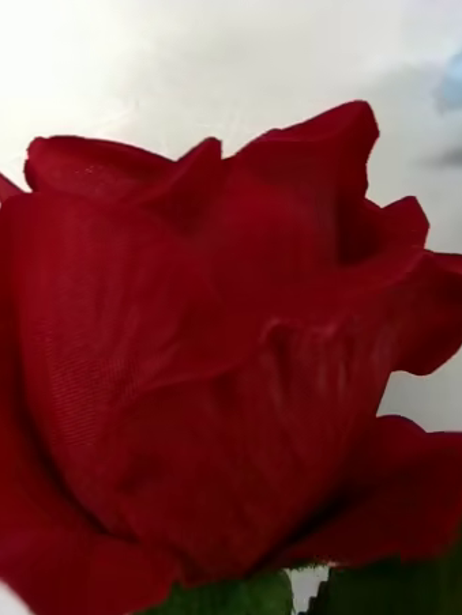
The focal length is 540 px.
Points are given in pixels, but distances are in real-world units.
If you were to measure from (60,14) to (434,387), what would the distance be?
0.517ft

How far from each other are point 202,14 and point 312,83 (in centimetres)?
4.0

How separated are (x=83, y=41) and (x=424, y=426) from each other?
0.153 m

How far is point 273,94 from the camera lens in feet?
0.520

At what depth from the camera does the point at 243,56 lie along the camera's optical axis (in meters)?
0.158

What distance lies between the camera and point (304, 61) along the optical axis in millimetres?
160

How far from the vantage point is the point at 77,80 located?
15.2 cm

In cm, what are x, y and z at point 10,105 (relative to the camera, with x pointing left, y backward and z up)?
(6.5, -15.0, 6.0)

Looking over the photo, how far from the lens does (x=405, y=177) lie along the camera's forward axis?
0.533 feet

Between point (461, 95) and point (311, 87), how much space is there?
0.155 feet

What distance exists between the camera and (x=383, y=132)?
16.2 cm

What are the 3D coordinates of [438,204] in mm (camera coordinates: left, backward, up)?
(-63, -163, 31)

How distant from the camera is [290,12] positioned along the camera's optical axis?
0.523 feet

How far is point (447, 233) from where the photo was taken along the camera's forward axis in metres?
0.163

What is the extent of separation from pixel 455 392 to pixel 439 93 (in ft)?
0.300

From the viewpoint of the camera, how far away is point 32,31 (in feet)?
0.495

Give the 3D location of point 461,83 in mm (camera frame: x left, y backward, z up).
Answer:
(-72, -165, 70)
